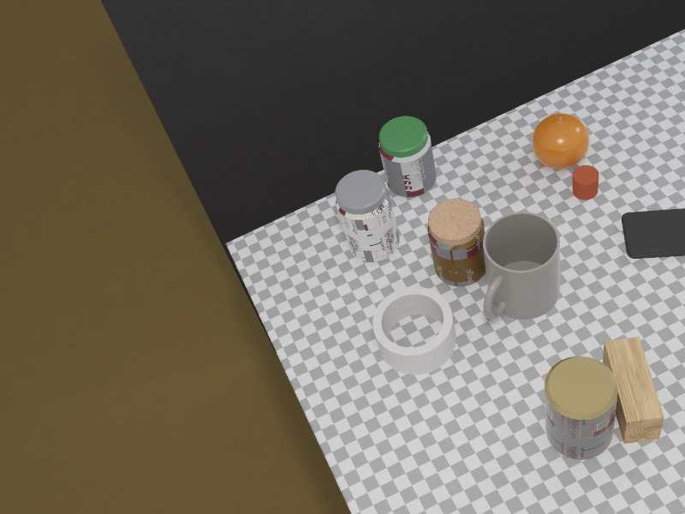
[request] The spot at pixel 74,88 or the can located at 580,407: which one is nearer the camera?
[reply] The can located at 580,407 is the nearer one.
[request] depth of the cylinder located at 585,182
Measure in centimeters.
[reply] Approximately 120 cm.
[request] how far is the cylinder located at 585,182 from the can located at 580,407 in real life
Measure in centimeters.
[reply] I get 37 cm.
